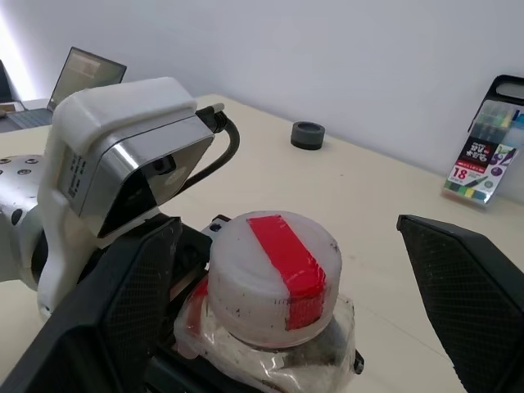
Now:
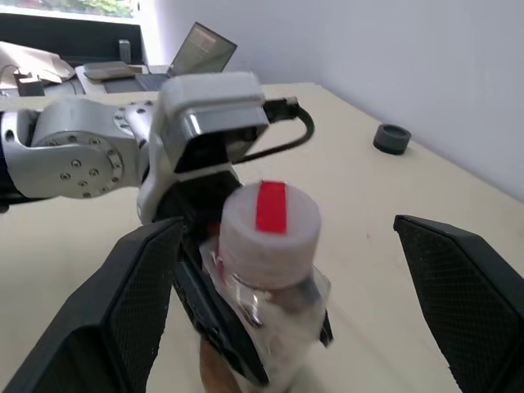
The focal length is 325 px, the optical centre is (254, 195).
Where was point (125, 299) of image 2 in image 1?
on the gripper
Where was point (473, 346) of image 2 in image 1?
on the gripper
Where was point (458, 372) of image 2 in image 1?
on the gripper
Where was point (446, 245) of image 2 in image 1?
on the gripper
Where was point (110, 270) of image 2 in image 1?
on the gripper
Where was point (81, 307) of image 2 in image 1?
on the gripper
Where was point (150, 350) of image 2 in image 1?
on the gripper
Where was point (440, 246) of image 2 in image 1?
on the gripper
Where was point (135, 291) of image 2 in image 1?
on the gripper
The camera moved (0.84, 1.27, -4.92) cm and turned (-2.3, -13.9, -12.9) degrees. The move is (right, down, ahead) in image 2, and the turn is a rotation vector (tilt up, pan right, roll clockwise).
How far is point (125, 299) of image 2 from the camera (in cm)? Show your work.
Match in image 1: it moves with the camera, so can't triangulate
Depth by eye ≈ 6.4 cm
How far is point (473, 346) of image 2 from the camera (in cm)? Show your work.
Match in image 1: it moves with the camera, so can't triangulate
Depth by eye ≈ 6.8 cm
